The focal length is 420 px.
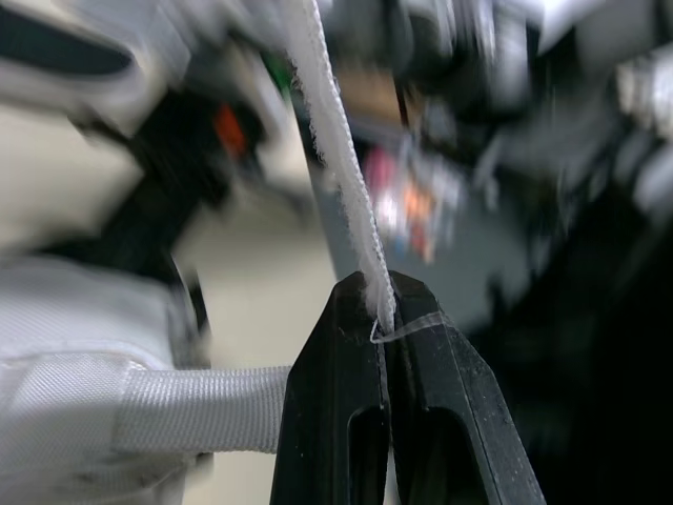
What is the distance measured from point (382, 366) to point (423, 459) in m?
0.014

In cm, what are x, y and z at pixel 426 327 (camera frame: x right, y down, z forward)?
(1.5, 1.2, 6.8)

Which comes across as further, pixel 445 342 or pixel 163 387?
pixel 163 387

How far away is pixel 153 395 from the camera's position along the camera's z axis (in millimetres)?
93

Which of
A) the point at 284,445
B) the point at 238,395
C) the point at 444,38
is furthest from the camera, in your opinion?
the point at 444,38

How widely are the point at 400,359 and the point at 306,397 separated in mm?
16

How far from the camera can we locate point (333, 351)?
0.064 metres

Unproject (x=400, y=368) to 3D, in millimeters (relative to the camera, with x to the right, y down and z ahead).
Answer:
(10, 18, 65)

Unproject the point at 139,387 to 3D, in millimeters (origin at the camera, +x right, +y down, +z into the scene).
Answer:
(-45, 31, 94)

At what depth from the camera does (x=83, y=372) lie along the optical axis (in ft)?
0.306

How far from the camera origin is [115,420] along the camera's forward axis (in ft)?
0.298

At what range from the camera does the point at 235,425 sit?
0.085 meters

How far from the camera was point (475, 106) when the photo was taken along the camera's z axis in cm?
30.4

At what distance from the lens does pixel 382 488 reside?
63 mm

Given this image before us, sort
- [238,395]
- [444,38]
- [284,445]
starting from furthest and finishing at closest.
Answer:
[444,38] > [238,395] > [284,445]

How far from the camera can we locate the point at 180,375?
0.318 feet

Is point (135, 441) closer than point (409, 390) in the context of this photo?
No

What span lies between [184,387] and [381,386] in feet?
0.176

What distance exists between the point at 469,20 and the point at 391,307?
0.264m

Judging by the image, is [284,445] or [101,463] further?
[101,463]

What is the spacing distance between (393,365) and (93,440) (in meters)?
0.071

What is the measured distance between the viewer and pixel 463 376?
6.2 centimetres

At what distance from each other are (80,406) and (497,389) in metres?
0.087
